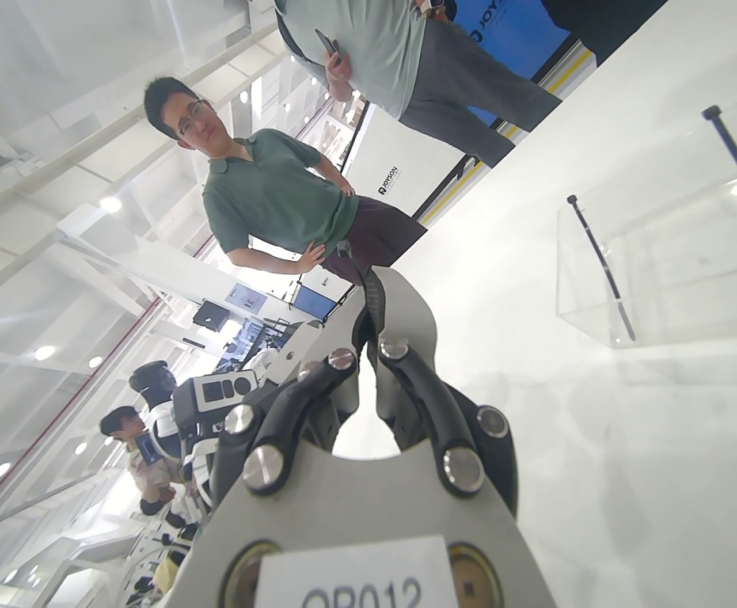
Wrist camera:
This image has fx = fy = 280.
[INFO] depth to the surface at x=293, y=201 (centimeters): 95.3
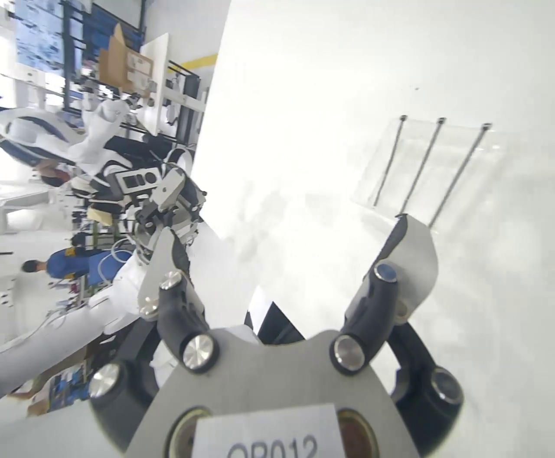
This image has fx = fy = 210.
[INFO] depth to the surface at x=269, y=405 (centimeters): 4.9
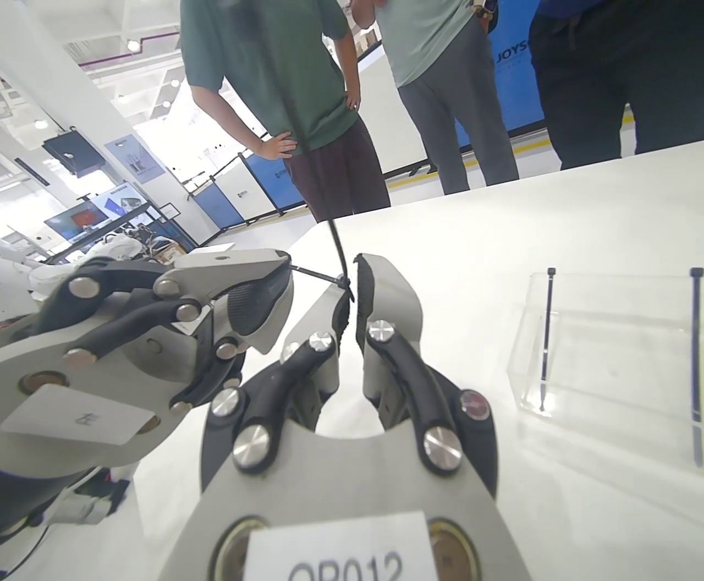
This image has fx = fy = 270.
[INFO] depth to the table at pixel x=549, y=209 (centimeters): 30.1
